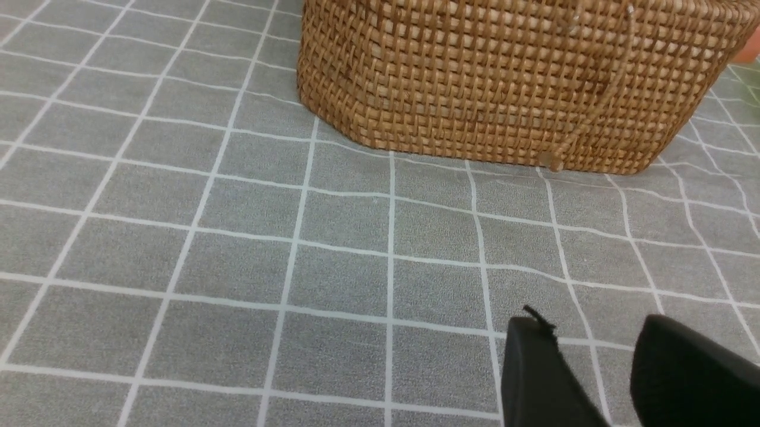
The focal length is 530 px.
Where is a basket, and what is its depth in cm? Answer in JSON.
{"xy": [558, 85], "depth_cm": 30.7}
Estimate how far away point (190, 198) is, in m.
0.28
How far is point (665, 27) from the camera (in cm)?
28.6
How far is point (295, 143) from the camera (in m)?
0.32
